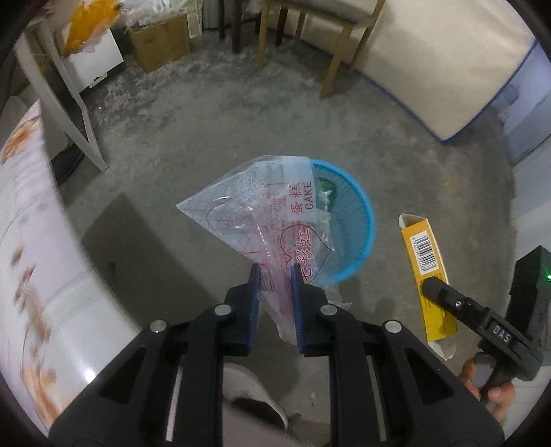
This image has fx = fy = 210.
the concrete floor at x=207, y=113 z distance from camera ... 27.9 inches
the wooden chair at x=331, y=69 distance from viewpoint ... 25.9 inches
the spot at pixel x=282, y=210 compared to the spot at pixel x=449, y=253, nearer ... the spot at pixel x=282, y=210
